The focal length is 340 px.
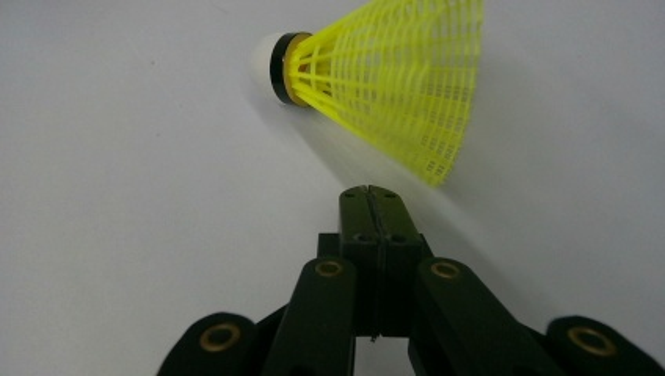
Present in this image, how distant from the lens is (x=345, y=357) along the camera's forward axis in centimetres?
4.8

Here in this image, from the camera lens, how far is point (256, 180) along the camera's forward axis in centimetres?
13.3

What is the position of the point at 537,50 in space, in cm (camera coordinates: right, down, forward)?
(8.2, -5.5, 13.5)

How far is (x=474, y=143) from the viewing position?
125 mm

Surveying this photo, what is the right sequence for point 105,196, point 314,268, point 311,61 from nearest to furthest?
point 314,268 < point 311,61 < point 105,196

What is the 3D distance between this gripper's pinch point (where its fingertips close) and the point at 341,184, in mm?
18

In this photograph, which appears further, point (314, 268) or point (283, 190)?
point (283, 190)

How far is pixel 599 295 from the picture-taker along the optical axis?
0.103 metres

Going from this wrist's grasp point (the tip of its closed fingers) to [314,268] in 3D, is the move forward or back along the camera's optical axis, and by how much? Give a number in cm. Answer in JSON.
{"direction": "back", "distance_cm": 4.2}

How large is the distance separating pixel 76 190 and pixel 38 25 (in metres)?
0.105

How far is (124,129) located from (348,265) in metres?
0.132

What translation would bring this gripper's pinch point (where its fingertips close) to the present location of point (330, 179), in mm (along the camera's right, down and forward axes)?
(-9, -10, 16)

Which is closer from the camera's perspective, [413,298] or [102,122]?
[413,298]

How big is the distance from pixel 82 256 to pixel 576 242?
180 millimetres

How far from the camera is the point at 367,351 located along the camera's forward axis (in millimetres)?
100

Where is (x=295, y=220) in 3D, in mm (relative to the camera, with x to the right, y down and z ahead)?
(-13, 12, 126)

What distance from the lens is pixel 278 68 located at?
0.414ft

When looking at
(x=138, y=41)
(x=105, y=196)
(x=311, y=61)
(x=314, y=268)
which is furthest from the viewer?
(x=138, y=41)

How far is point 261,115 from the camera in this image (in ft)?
0.466

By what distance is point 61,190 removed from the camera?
146 mm

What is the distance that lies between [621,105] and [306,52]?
0.116 metres

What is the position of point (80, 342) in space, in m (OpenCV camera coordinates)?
(-0.092, 0.057, 0.124)

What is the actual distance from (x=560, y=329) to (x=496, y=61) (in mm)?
114

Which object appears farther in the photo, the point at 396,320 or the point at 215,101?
the point at 215,101

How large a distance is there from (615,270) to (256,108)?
0.139 meters

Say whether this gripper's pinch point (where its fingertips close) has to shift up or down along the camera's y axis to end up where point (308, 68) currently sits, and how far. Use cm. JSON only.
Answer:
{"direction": "up", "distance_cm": 4.9}

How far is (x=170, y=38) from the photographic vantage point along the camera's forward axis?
0.164 metres
